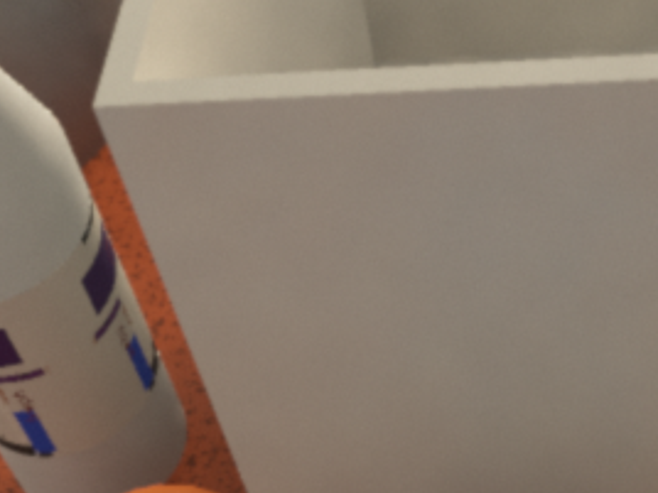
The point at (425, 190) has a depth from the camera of 10 in.
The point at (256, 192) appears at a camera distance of 11 in.
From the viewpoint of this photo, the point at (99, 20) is 22 in away.
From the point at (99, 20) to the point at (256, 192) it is 12 in.
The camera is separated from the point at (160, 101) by 10 in.
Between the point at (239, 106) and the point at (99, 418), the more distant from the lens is the point at (99, 418).
